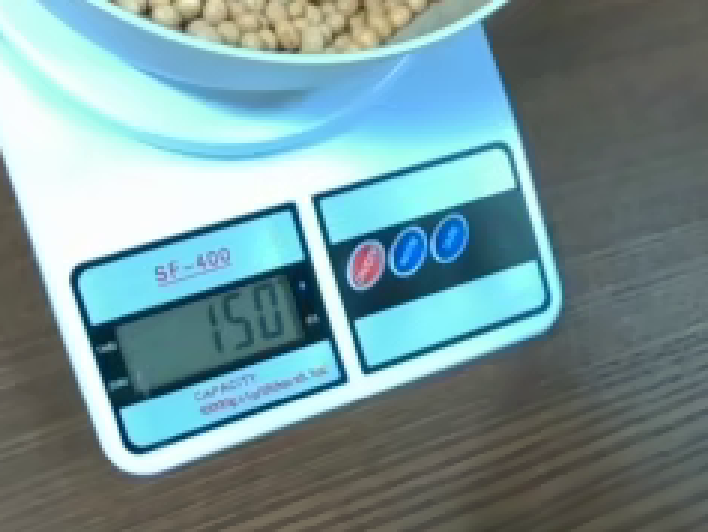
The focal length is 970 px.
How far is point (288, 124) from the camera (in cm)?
27.0
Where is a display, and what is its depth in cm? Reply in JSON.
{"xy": [234, 324], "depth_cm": 28.1}
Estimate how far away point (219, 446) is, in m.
0.281
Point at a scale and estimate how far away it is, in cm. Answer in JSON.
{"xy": [294, 237], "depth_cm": 28.6}
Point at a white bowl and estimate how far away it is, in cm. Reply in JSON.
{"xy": [159, 55], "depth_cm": 21.5}
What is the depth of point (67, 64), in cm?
25.5
